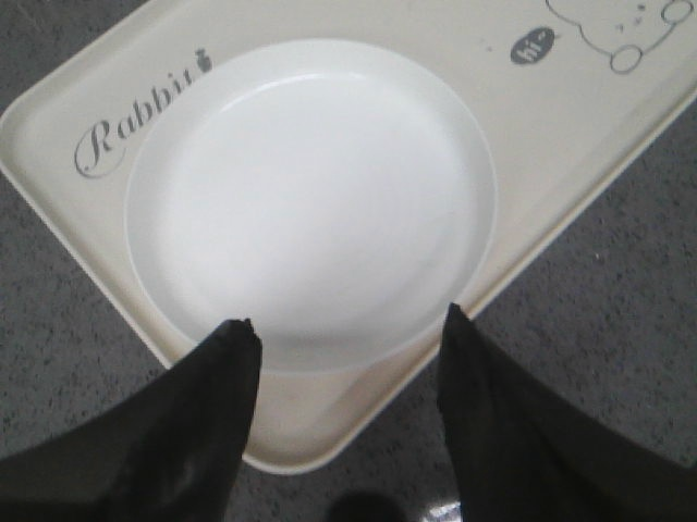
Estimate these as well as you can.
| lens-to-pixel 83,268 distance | 26.7cm |
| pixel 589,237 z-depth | 26.9cm |
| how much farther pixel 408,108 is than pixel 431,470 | 5.3cm |
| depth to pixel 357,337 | 25.5cm |
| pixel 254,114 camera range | 30.0cm |
